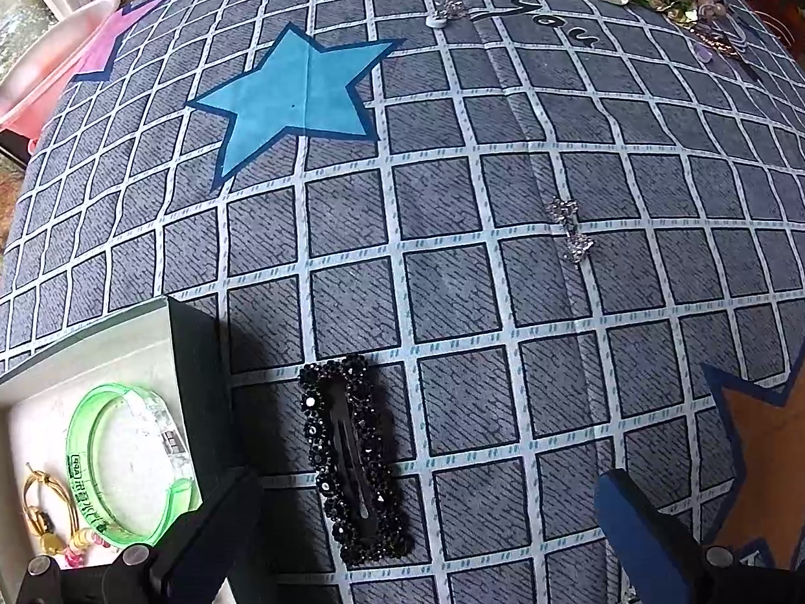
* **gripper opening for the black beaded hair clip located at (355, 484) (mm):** 27
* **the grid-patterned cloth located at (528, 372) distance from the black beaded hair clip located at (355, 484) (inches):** 3.1
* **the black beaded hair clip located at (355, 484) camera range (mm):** 146
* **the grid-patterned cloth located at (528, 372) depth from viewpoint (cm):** 15.3
